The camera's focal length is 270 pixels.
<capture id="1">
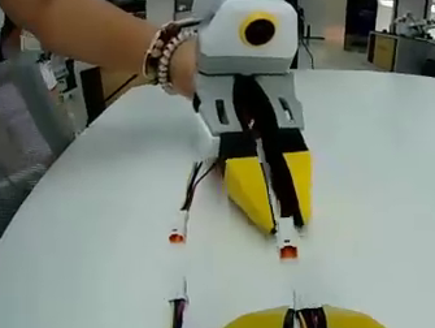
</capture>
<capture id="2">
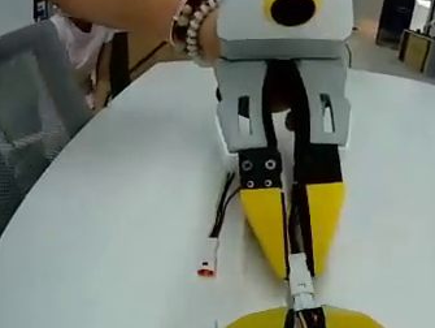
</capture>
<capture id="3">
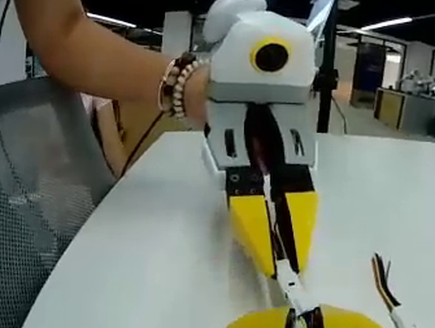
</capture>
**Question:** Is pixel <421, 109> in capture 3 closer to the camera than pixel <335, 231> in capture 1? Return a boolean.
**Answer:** False

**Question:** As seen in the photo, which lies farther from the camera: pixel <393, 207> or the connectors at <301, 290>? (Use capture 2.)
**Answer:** Pixel <393, 207>.

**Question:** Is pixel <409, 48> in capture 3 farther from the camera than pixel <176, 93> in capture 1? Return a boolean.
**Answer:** True

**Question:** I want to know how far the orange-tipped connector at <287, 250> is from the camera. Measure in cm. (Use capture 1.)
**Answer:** 15.3 cm.

